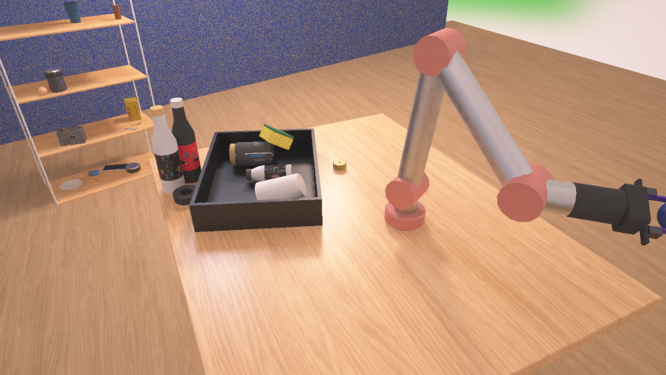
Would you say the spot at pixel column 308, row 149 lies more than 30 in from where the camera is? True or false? True
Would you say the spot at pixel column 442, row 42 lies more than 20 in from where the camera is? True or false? True
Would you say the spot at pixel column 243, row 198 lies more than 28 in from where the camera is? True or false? True
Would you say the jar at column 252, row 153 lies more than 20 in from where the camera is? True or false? True
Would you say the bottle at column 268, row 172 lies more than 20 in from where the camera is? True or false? True
